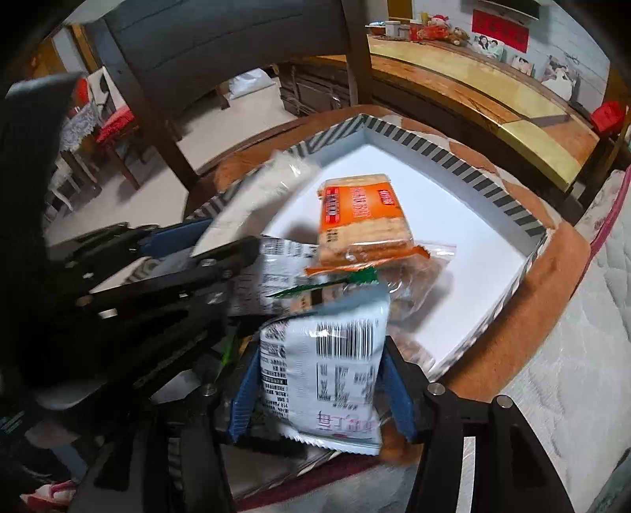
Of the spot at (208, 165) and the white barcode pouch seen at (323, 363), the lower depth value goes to the white barcode pouch seen at (323, 363).
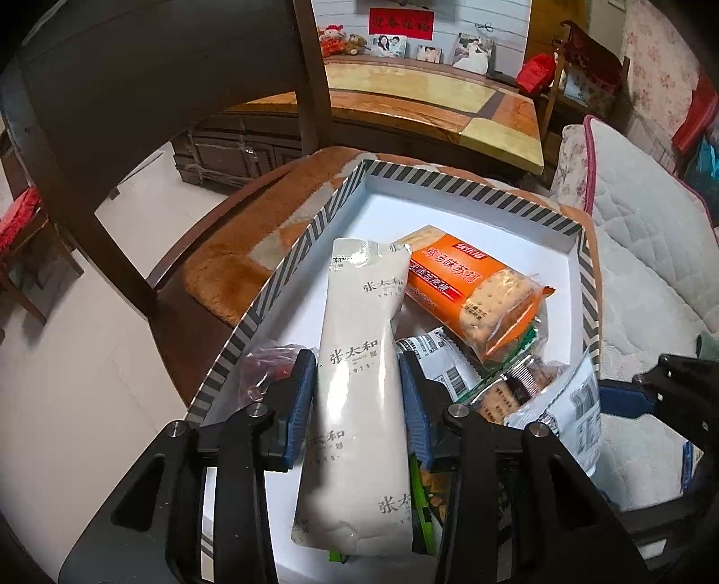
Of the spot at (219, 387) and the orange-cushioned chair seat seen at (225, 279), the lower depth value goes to the spot at (219, 387).
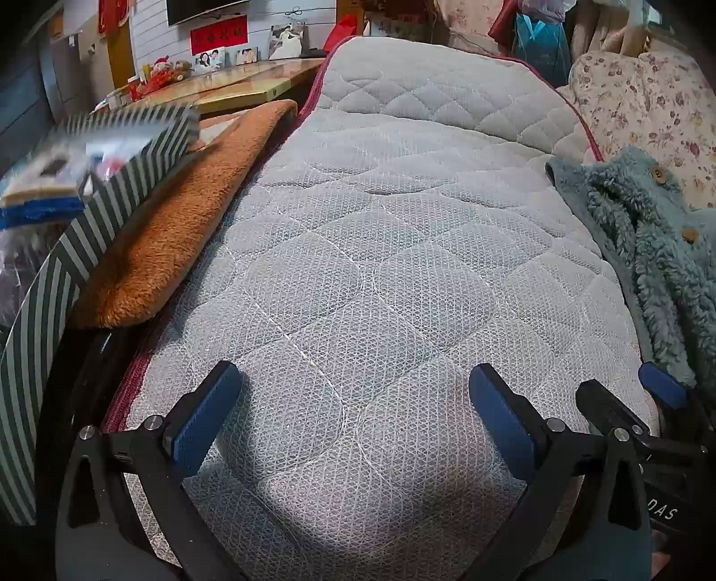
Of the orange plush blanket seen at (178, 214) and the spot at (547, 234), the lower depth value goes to the orange plush blanket seen at (178, 214).
